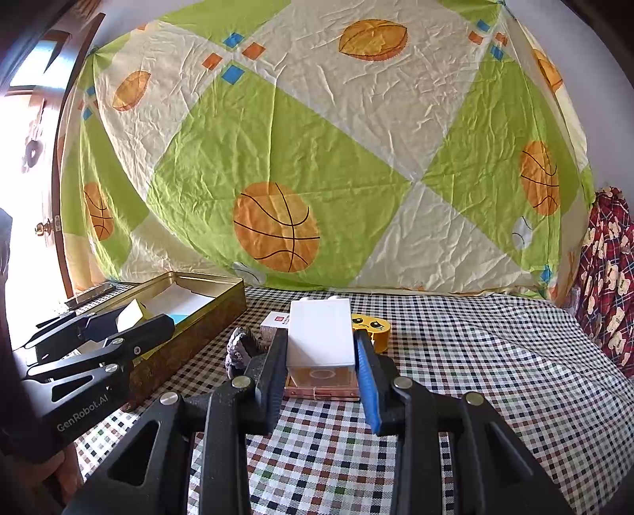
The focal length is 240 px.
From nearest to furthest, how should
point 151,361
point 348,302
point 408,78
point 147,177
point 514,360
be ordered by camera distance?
point 348,302 < point 151,361 < point 514,360 < point 408,78 < point 147,177

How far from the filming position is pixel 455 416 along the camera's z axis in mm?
62

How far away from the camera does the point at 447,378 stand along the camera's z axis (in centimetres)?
22.8

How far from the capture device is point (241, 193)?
39.8cm

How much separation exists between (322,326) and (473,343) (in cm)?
28.3

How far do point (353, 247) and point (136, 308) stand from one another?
0.340 meters

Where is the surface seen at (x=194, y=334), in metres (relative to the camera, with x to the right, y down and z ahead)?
(-0.159, 0.079, 0.272)

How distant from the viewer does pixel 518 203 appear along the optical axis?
0.347 meters

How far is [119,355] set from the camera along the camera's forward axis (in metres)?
0.091

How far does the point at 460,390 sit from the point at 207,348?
0.314m

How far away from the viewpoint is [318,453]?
0.155m

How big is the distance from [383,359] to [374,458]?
0.124m

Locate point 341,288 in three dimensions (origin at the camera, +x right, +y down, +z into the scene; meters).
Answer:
(0.041, 0.029, 0.452)

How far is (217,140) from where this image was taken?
368 mm

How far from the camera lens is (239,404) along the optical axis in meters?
0.067

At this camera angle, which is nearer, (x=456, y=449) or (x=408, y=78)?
(x=456, y=449)

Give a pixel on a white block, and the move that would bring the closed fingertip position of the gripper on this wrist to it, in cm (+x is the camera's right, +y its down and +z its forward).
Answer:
(319,335), offset (-0.1, -0.7, -1.6)

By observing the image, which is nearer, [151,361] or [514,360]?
[151,361]
